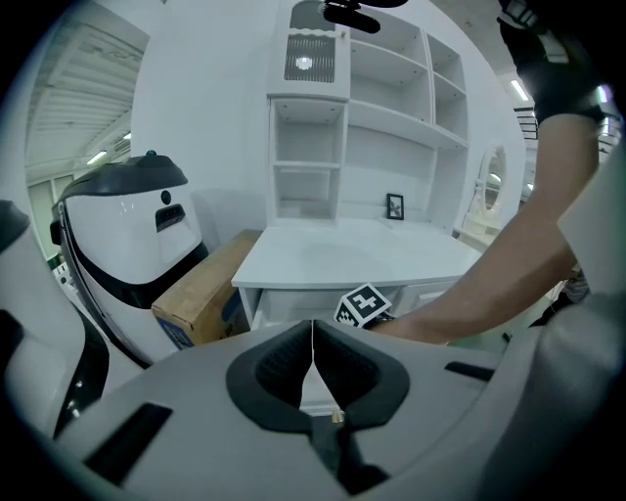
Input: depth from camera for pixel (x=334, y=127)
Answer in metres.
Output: 0.601 metres
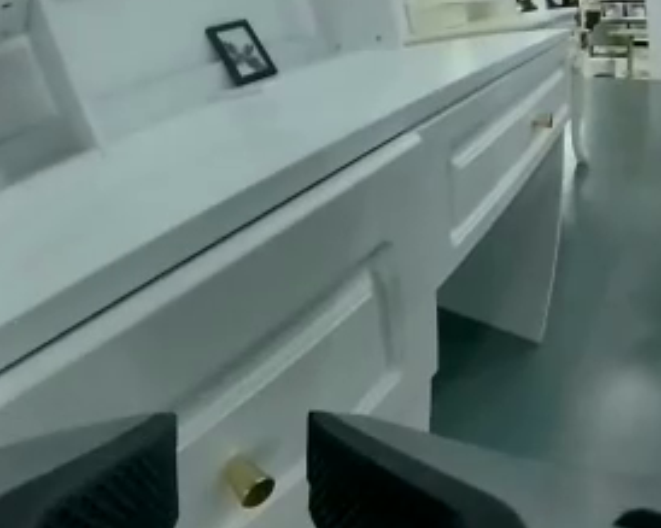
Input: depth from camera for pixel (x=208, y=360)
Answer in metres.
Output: 0.158 metres
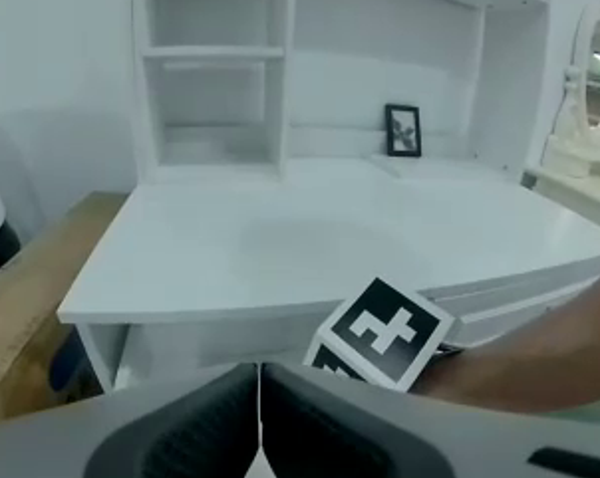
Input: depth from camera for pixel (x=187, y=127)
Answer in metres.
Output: 0.721 metres
